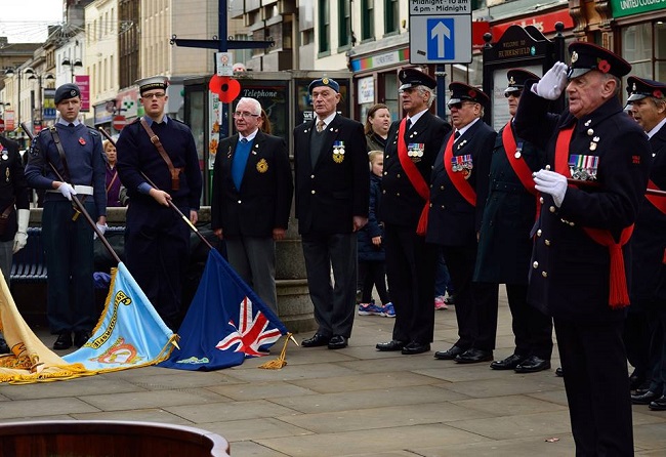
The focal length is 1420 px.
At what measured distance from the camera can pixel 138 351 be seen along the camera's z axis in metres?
10.1

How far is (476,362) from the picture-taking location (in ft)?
33.1

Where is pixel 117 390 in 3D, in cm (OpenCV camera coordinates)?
(-136, 102, 894)

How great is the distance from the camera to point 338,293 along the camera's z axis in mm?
10961

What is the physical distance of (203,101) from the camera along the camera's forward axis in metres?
23.5

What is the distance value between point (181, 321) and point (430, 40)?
331cm

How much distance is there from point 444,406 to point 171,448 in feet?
16.5

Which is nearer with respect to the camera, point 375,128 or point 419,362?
point 419,362

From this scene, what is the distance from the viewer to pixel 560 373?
9289 millimetres

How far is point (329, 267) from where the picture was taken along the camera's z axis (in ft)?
36.4

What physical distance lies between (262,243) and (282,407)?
2949mm

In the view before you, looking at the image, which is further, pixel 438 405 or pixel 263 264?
pixel 263 264

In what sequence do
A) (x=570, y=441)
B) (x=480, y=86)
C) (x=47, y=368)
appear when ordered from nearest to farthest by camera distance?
1. (x=570, y=441)
2. (x=47, y=368)
3. (x=480, y=86)

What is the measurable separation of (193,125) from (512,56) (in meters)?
9.57

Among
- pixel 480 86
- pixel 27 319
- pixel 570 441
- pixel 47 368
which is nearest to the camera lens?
pixel 570 441

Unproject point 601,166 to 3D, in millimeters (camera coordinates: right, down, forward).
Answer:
(1115, -257, 5887)

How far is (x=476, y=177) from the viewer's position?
32.7 ft

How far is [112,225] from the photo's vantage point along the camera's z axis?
12.4 m

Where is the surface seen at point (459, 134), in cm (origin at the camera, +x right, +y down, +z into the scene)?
(91, -67, 1016)

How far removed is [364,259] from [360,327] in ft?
3.94

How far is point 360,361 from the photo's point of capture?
33.7 ft

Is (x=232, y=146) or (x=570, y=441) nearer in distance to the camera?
(x=570, y=441)

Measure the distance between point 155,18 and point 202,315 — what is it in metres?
66.0
